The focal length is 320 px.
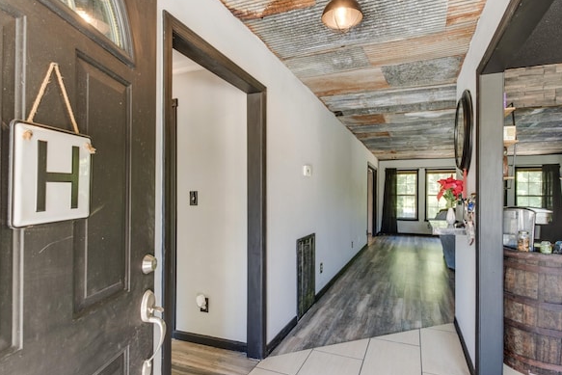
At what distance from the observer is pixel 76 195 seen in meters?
0.68

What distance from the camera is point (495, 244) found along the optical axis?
75.9 inches

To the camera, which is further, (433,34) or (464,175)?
(464,175)

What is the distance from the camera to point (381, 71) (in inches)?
111

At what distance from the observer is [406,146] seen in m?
6.96

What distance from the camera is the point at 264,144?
7.70ft

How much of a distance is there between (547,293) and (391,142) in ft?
15.3

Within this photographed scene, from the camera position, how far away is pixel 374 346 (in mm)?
2562

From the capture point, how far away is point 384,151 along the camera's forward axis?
26.3 feet

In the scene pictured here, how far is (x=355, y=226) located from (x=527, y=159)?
5751 millimetres

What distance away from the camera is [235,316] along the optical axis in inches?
97.4

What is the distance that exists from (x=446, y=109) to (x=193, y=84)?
3028 millimetres

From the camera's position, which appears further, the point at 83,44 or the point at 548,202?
the point at 548,202

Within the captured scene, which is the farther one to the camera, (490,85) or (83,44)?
(490,85)

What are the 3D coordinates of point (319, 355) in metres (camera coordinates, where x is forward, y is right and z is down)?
(2.43, 0.29, 1.27)

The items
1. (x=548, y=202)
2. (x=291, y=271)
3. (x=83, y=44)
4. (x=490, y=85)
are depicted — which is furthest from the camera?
(x=548, y=202)

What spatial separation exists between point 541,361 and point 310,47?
2696mm

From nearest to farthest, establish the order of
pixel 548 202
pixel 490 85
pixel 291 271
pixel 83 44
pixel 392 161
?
pixel 83 44 → pixel 490 85 → pixel 291 271 → pixel 548 202 → pixel 392 161

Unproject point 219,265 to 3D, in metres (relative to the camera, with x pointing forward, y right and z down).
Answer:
(2.53, -0.49, 0.62)

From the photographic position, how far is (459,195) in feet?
8.68

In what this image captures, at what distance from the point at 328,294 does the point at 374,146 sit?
4173 millimetres

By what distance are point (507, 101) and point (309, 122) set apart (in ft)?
7.07

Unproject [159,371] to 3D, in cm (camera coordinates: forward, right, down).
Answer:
(123, -47, 71)
